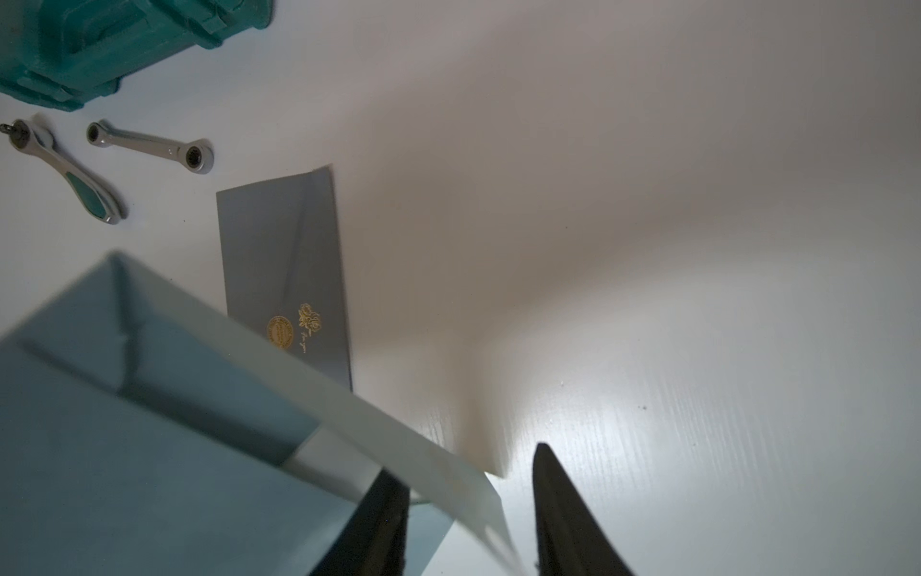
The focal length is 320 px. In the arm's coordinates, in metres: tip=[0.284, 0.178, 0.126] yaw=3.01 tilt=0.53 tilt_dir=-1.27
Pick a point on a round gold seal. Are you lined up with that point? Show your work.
Round gold seal: at (279, 329)
Where the gripper would land: (512, 368)
Gap right in the image ≈ -0.181 m
Gap up in the image ≈ 0.017 m
Image right, in the arm's axes = (cos(yaw), sin(yaw)) = (cos(3.01), sin(3.01)) = (-0.991, 0.131)
Image up, in the arm's axes = (-sin(yaw), cos(yaw)) = (-0.131, -0.991)
Move = gap right × image right + gap up × image up = -0.181 × (-0.991, 0.131) + 0.017 × (-0.131, -0.991) = (0.177, -0.041) m
Target = tip + move = (0.284, 0.178) + (0.177, -0.041) = (0.461, 0.137) m
Distance to move = √(0.177² + (-0.041)²) = 0.182 m
Lined up (within 0.02 m)? 0.182 ≥ 0.02, so no
